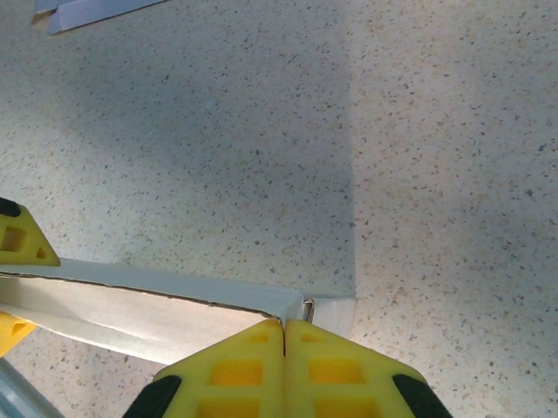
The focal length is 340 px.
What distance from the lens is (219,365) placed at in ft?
0.23

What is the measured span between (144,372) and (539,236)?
28.5cm

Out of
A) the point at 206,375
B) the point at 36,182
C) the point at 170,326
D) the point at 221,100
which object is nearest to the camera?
the point at 206,375

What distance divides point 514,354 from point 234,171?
0.730 feet

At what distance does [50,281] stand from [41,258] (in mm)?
28

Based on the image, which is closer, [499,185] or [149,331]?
[149,331]

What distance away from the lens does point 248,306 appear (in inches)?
3.73

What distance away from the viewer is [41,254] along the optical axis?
15.4 cm

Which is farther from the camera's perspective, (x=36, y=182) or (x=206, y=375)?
(x=36, y=182)

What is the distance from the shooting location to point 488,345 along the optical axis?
0.20 m

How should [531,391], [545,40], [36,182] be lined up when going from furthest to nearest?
[36,182] > [545,40] > [531,391]

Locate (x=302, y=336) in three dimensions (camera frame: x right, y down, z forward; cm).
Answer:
(0.5, 2.9, 8.0)

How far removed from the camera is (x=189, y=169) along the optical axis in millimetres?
294

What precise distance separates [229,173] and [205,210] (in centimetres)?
3.6

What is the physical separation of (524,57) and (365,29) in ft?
0.38

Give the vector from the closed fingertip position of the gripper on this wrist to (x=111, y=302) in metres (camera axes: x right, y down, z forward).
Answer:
(-0.063, -0.002, 0.030)

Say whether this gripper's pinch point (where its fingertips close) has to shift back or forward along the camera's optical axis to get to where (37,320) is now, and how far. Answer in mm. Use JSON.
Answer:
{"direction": "forward", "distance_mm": 46}

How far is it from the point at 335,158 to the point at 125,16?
307 mm

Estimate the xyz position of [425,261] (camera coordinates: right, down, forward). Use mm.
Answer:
(93, 32, 218)

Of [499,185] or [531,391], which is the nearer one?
[531,391]

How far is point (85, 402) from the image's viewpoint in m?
0.26

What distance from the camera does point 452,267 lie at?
0.696ft

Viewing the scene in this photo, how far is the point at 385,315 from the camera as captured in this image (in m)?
0.22

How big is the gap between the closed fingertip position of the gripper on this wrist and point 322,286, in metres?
0.14

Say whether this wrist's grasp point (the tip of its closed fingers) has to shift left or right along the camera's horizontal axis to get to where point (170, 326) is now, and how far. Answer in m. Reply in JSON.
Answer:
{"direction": "left", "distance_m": 0.038}

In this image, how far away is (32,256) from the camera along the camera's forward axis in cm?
14.9

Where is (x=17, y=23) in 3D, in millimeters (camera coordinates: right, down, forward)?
(-346, -249, 445)
